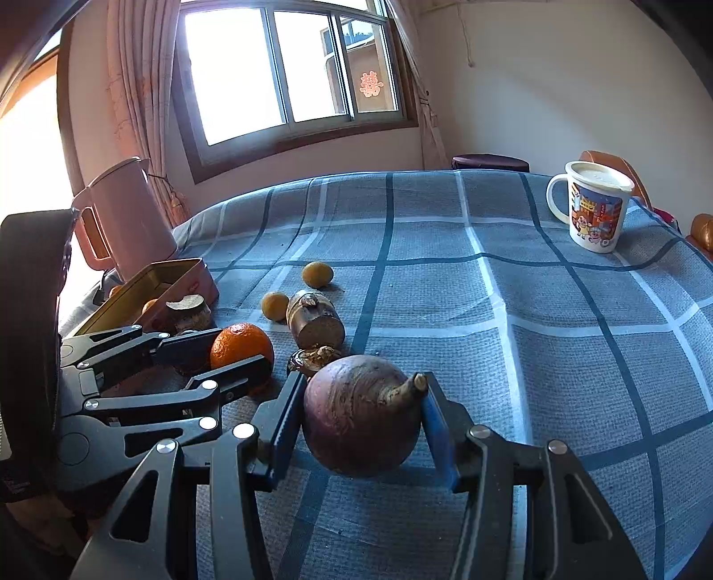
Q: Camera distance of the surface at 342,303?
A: About 24 centimetres.
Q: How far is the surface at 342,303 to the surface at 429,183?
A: About 24 centimetres.
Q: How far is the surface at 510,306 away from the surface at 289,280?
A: About 21 centimetres.
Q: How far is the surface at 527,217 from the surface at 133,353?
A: About 44 centimetres.
